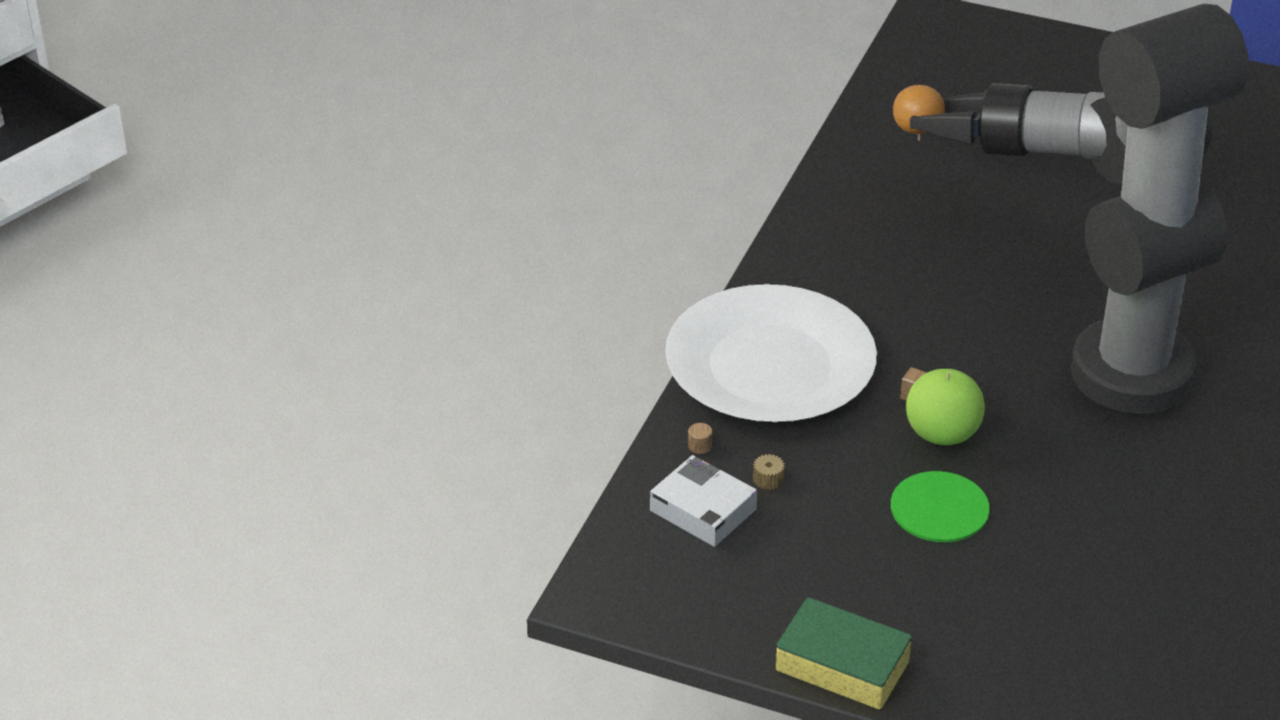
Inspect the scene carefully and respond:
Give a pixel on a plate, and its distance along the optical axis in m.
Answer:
(771, 352), 2.711 m

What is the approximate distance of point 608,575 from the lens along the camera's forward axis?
245.4 centimetres

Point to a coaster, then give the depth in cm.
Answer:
[940,506], 252.3 cm

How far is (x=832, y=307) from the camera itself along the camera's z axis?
9.008 feet

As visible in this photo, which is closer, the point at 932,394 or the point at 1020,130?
the point at 932,394

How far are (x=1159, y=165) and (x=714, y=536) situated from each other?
1.927 ft

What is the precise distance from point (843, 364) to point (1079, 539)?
348mm

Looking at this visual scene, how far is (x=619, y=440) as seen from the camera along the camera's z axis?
11.488ft

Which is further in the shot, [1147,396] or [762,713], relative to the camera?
[762,713]

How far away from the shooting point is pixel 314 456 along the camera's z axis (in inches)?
136.88

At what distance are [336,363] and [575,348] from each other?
1.174 feet

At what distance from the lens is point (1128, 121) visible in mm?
2440

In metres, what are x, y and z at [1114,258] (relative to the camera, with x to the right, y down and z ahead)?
(0.496, -0.106, 2.540)

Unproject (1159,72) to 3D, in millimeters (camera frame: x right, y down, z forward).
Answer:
(507, -280, 2372)

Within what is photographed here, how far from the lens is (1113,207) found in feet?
8.242

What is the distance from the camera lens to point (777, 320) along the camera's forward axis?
108.26 inches

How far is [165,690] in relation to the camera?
3140 millimetres

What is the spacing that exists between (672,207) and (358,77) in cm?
65.6

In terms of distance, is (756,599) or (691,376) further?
(691,376)
